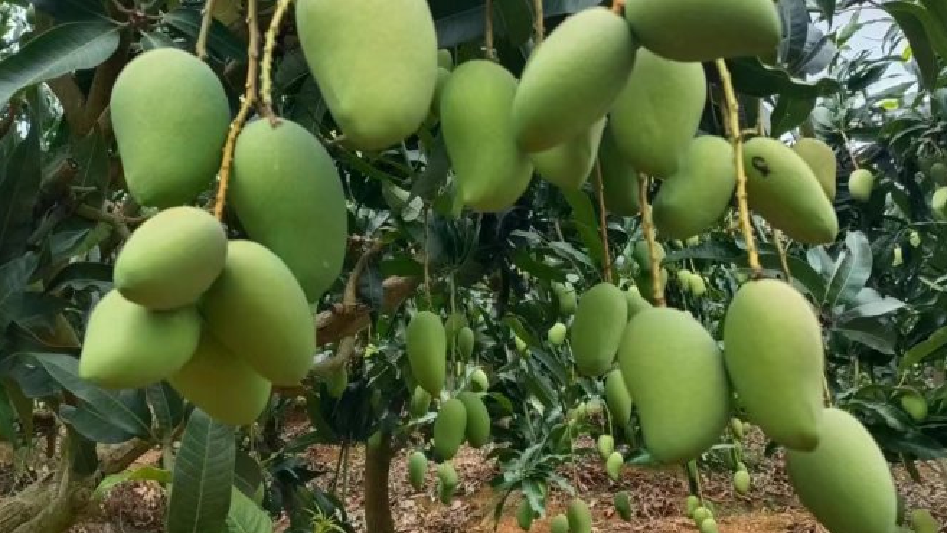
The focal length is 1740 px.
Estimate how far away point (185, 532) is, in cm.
150.7
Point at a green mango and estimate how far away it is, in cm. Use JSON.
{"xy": [369, 43], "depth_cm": 96.5}
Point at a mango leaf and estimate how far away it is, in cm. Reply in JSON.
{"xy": [9, 82], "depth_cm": 122.5}
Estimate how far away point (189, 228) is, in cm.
93.0
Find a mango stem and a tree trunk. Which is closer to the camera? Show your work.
Mango stem: pixel (740, 164), depth ≈ 111.4 cm
Tree trunk: pixel (381, 509), depth ≈ 442.9 cm
Depths: 111.4 < 442.9
Closer: mango stem
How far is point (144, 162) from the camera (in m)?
1.016
